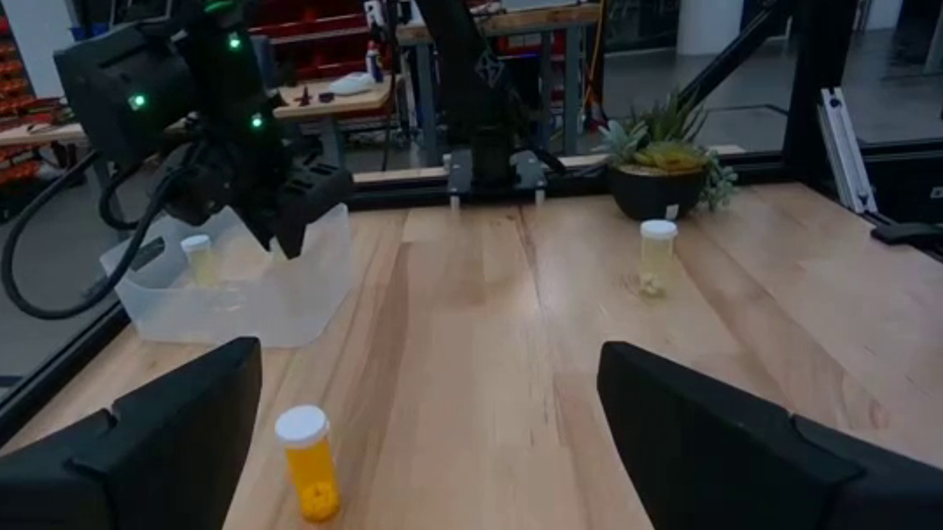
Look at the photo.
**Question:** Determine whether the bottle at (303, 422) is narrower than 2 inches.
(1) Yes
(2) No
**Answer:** 1

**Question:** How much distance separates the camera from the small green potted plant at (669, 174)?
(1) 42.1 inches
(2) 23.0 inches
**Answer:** 2

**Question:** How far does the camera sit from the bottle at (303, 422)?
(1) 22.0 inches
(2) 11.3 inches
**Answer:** 2

